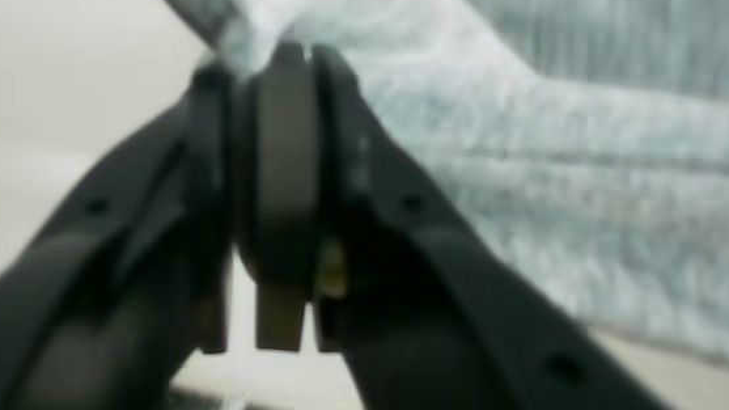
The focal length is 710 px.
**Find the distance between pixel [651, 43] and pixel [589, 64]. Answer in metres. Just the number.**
0.015

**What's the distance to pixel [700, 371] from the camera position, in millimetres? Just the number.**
186

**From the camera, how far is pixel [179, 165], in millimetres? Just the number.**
93

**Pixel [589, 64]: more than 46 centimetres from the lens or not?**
No.

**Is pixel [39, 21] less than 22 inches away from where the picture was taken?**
Yes.

